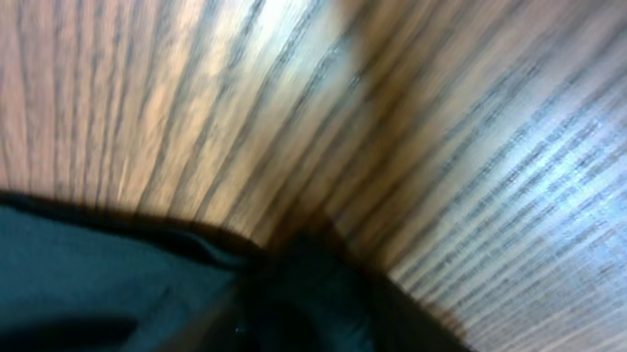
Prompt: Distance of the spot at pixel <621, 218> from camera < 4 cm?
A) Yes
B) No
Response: B

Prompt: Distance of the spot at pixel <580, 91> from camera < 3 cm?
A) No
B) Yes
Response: A

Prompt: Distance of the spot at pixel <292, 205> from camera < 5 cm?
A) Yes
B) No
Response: B

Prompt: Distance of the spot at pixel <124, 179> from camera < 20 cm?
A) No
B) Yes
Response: B

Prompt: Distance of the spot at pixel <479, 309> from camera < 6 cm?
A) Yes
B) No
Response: B

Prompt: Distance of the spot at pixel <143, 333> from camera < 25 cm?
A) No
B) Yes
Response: B

